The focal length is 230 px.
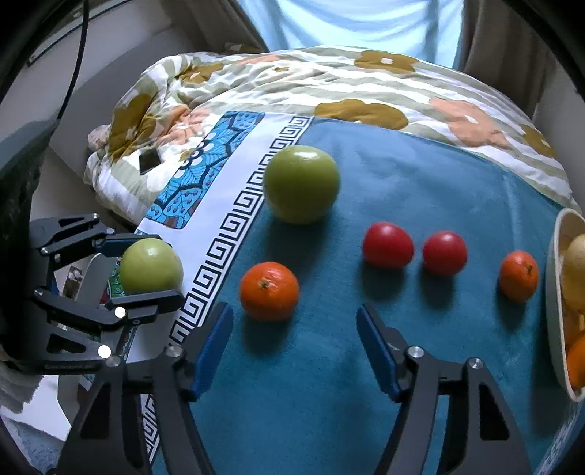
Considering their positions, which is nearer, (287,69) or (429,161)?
(429,161)

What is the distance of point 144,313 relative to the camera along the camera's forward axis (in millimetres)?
110

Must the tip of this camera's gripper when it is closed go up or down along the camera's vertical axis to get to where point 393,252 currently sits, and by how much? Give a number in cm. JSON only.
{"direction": "up", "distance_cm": 3.5}

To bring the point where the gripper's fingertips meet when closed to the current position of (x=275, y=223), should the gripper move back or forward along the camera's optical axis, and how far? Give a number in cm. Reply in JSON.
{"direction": "forward", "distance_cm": 4.5}

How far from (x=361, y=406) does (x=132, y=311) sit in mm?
150

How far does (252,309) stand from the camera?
0.125 m

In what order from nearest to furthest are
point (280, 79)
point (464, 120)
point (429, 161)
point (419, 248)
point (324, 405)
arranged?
1. point (324, 405)
2. point (419, 248)
3. point (429, 161)
4. point (464, 120)
5. point (280, 79)

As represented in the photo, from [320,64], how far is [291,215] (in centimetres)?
92.0

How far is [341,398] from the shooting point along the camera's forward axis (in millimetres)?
113

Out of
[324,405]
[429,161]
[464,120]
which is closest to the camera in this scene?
[324,405]

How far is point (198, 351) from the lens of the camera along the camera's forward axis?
0.074m

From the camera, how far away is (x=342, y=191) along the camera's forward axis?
6.96 inches

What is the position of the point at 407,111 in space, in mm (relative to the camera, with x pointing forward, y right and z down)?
(473, 311, -377)

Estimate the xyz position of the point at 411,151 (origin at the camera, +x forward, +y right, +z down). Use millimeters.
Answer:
(185, 117, -97)

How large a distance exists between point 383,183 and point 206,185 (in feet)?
0.550

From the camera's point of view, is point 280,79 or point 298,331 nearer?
point 298,331

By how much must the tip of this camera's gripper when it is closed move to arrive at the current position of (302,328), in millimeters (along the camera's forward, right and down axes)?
(8, 5, 14)

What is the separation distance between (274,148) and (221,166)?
59mm

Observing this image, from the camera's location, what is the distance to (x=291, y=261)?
158mm

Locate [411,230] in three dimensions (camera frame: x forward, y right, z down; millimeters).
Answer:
(152, 89, -14)

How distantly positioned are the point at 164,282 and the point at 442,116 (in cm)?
73.4

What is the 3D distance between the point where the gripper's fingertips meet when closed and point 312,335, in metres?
0.021

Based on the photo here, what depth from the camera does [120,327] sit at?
0.094 meters

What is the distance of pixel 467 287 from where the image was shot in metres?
0.125

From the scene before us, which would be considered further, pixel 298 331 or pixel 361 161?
pixel 361 161

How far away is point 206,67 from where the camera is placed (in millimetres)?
783

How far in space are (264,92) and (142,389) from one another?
839 mm
